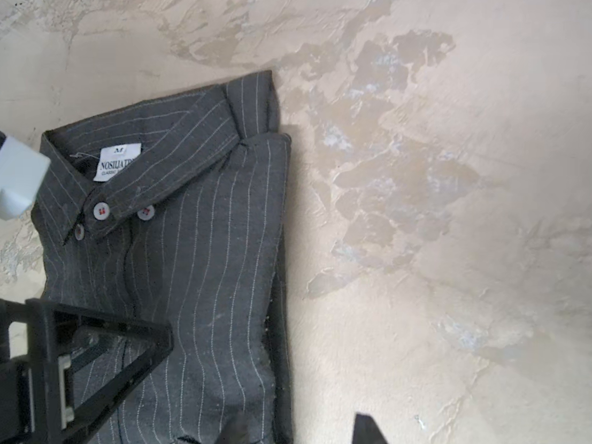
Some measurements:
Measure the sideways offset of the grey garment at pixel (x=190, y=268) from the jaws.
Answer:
6.5 cm left
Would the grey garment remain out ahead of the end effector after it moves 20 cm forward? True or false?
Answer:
False
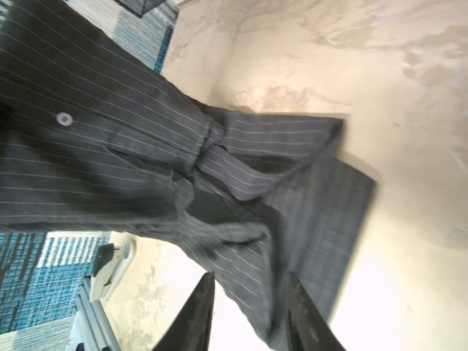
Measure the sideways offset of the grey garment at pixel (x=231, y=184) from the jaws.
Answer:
1.9 cm left
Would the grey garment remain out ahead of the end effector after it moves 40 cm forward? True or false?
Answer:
False
